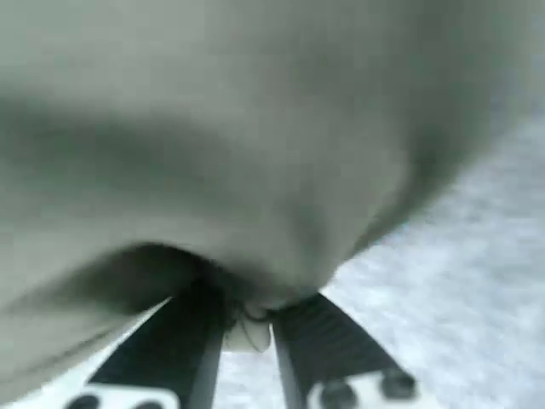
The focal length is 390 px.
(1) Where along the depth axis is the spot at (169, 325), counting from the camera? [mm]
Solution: ~136 millimetres
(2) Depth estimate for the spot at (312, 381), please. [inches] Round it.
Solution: ~4 inches
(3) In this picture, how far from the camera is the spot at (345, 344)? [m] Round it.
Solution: ~0.13 metres
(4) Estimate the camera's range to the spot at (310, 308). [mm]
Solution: ~150 millimetres
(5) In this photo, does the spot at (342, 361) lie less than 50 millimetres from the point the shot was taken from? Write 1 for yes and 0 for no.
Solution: 0
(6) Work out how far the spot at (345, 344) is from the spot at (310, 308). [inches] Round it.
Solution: ~1 inch
